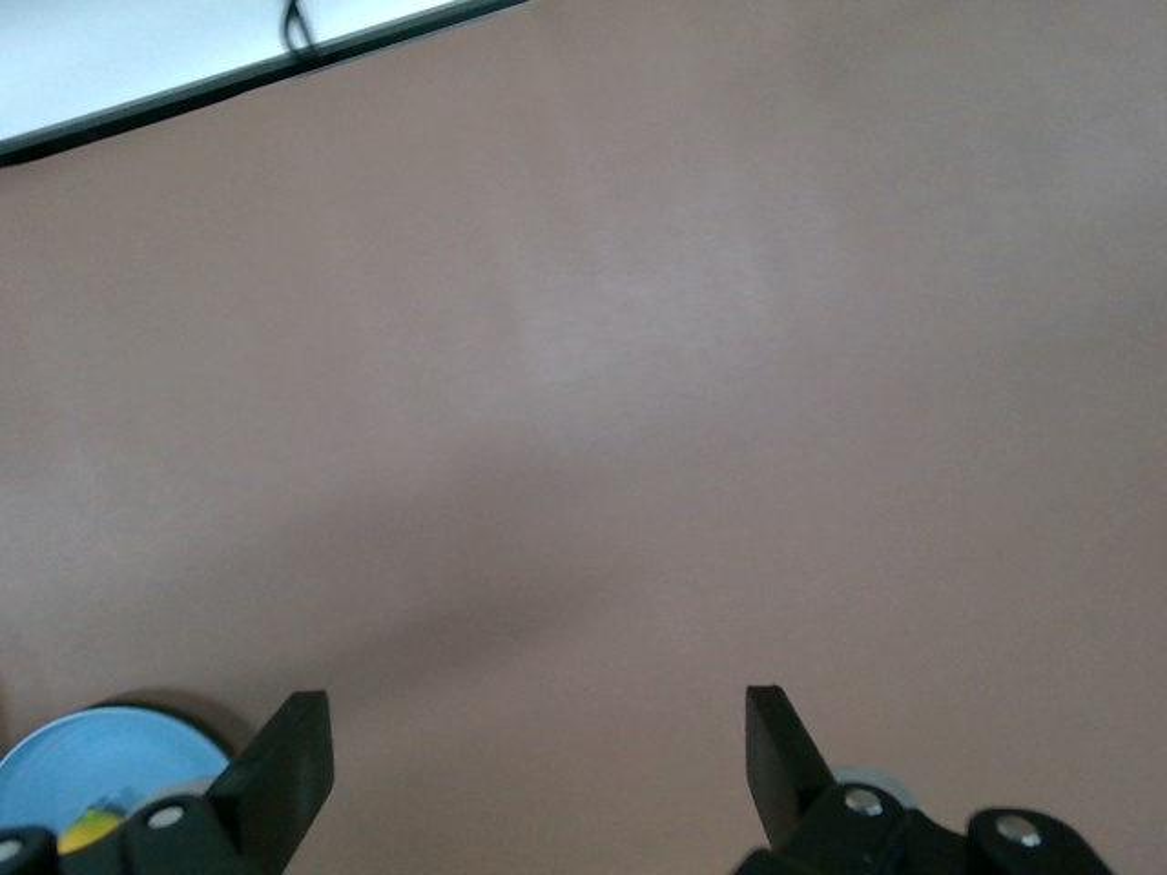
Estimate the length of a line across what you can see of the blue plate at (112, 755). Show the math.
Real size ≈ 8.1 cm
Opposite edges: (87, 711), (119, 808)
Apparent size = sqrt((119 - 87)^2 + (808 - 711)^2) = 102 px
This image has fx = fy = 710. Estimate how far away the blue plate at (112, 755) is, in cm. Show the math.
Distance = focal length * real size / apparent size = 710 * 8.1 / 102 = 56.4 cm
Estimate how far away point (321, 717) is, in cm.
14.5
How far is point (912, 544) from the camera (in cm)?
57.4
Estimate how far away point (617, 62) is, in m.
0.541
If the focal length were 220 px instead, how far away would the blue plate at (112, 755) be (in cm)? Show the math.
Distance = focal length * real size / apparent size = 220 * 8.1 / 102 = 17.5 cm
